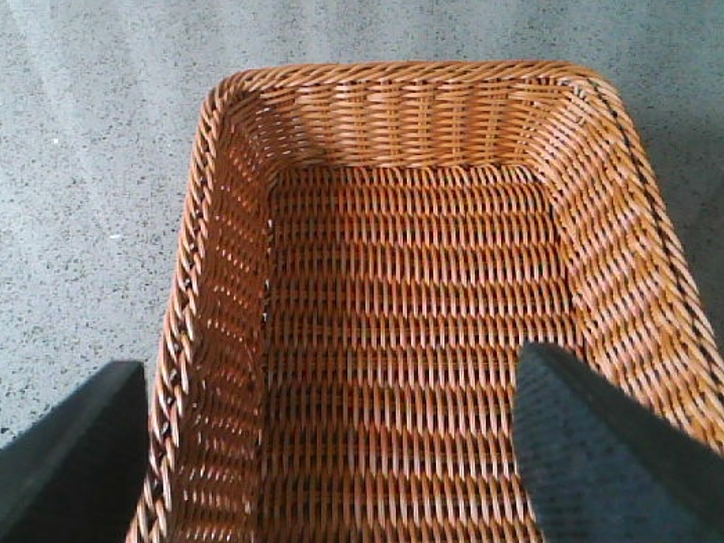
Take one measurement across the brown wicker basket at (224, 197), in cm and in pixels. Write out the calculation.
Actual size ≈ 24.4 cm
Edge pixels: (164, 322), (708, 322)
Apparent size = 708 − 164 = 544 px
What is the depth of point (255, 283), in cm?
37.4
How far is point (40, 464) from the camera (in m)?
0.079
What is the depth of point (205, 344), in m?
0.312
